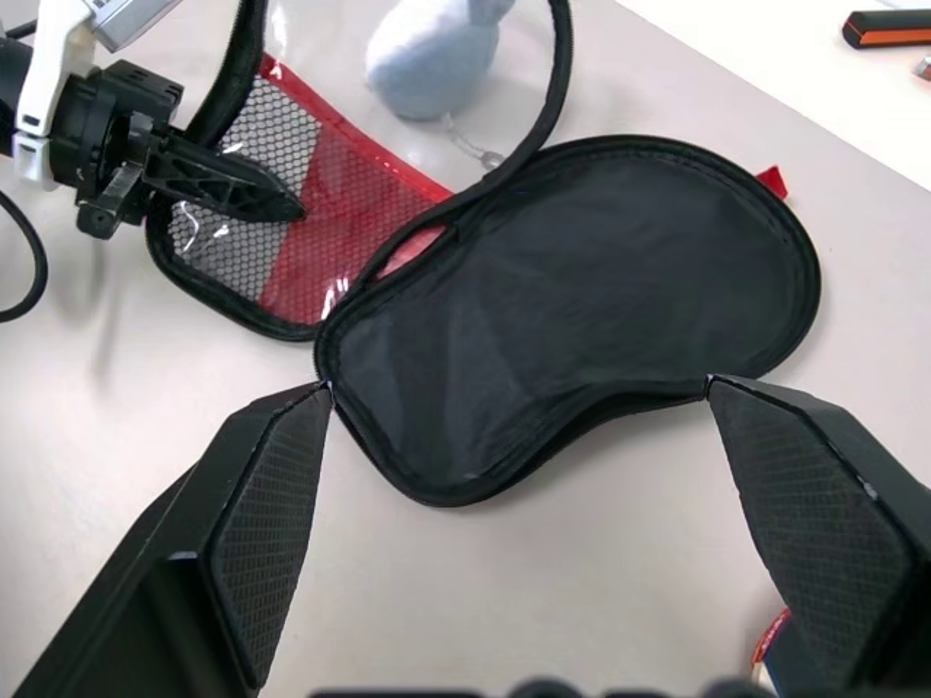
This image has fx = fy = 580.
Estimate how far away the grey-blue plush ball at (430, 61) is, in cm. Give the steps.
Actual size ≈ 7.6 cm
Edge pixels: (365, 61), (490, 61)
Apparent size = 490 - 365 = 125 px
Depth = focal length · actual size / apparent size = 580 · 7.6 / 125 = 35.3 cm
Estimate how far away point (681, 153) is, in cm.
32.3
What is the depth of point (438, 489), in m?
0.242
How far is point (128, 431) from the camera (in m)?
0.263
